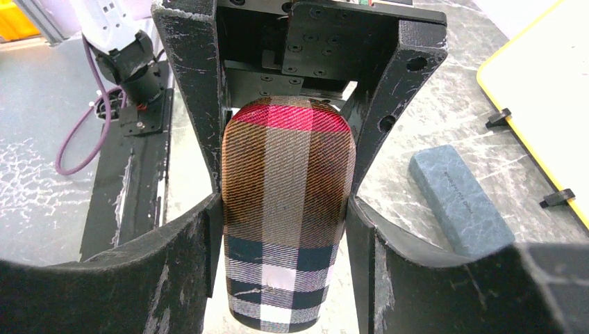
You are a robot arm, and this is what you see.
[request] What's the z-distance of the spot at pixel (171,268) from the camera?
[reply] approximately 8.9 cm
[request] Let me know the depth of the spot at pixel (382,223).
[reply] approximately 10.6 cm
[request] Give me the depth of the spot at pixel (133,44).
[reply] approximately 47.5 cm
